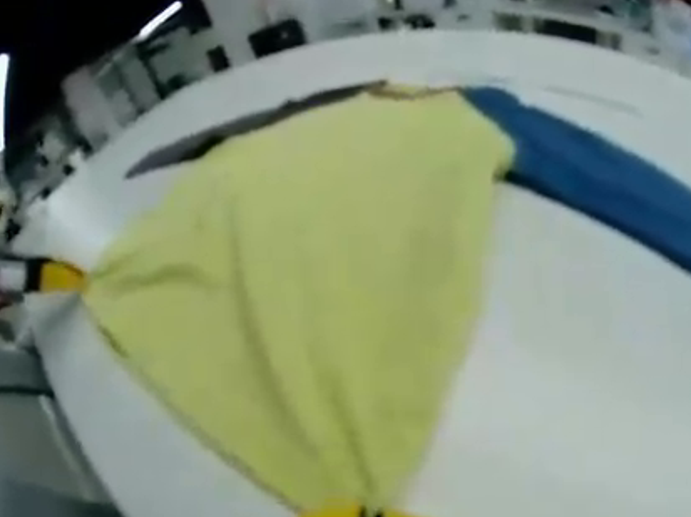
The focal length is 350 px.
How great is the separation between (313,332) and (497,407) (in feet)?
0.303

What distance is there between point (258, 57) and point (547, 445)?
302.8cm

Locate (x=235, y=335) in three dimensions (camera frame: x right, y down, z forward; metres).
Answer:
(-0.062, 0.041, 0.185)

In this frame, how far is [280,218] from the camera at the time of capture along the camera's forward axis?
0.252 meters

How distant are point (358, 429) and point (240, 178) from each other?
0.904 ft

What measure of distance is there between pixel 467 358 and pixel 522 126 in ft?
0.809

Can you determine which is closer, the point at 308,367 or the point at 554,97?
the point at 308,367

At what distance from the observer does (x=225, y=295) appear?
0.211m

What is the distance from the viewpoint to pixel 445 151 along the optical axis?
265 millimetres

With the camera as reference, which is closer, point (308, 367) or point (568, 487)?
point (568, 487)

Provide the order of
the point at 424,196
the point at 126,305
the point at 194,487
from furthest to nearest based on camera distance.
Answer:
the point at 126,305
the point at 424,196
the point at 194,487

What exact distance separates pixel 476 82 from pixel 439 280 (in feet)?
1.245

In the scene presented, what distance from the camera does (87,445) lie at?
0.163 metres

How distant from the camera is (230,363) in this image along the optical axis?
172 millimetres

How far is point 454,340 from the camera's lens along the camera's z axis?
147 millimetres

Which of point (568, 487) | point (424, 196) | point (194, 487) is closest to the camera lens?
point (568, 487)

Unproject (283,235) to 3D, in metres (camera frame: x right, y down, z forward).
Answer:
(-0.041, -0.017, 0.234)

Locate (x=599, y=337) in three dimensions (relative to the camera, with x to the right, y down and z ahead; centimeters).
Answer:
(11.9, 3.0, 13.0)

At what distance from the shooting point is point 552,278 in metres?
0.161

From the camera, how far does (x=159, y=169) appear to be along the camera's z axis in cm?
50.1

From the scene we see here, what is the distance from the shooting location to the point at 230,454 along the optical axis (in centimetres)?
13.7

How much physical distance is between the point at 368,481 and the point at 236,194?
0.265m
